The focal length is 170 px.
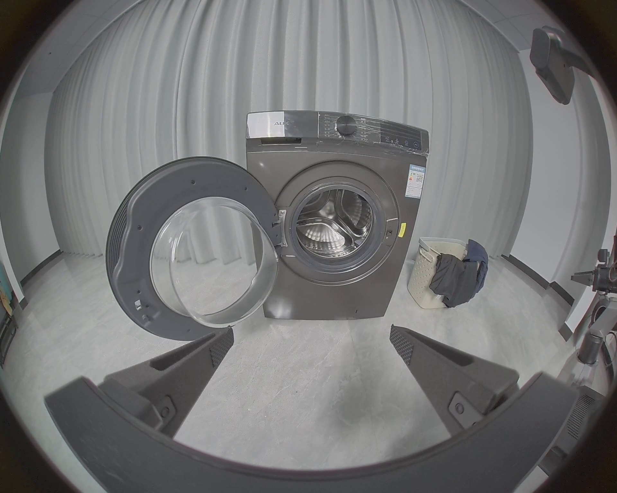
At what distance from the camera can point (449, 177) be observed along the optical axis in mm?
1004

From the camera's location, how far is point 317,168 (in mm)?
482

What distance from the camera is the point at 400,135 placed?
1.379 feet

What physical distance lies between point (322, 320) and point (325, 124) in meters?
0.802

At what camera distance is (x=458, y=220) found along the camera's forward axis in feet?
3.738

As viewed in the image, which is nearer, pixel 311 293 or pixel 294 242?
pixel 294 242

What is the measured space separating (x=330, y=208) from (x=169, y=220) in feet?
2.303

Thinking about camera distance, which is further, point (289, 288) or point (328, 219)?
point (328, 219)

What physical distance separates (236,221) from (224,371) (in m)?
0.913

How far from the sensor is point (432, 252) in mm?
733

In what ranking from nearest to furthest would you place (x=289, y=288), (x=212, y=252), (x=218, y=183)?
(x=218, y=183)
(x=289, y=288)
(x=212, y=252)

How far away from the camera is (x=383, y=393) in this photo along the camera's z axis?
449mm

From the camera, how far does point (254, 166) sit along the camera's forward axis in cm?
47.2

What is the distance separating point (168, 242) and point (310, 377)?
62.3cm

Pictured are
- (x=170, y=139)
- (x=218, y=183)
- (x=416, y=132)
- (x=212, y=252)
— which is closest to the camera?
(x=218, y=183)

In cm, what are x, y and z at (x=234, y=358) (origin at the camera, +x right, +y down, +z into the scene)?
(-30.0, 45.6, 56.8)

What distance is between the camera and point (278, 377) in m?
0.516

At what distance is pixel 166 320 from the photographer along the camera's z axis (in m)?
0.277

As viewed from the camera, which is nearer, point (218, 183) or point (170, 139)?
point (218, 183)

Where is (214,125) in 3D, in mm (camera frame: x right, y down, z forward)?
(-572, -741, 806)

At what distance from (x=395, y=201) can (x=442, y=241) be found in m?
0.666

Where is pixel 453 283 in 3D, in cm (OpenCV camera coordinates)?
(70.6, 18.3, 64.3)

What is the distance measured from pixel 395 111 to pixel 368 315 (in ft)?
3.949
